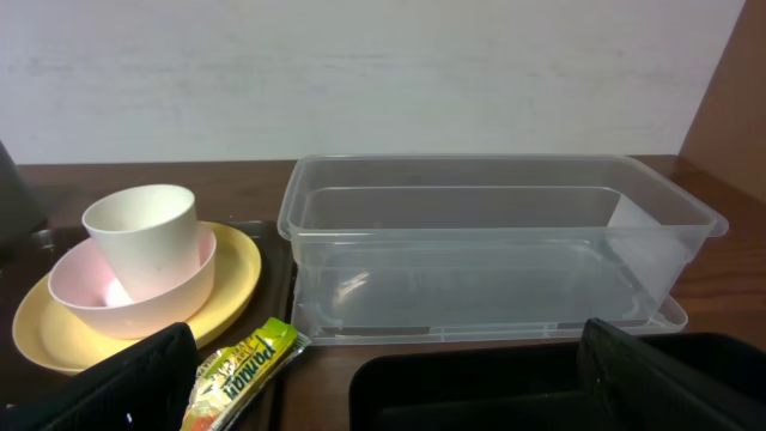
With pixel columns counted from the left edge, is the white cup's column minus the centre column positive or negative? Negative.
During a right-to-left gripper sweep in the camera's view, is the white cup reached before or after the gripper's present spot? After.
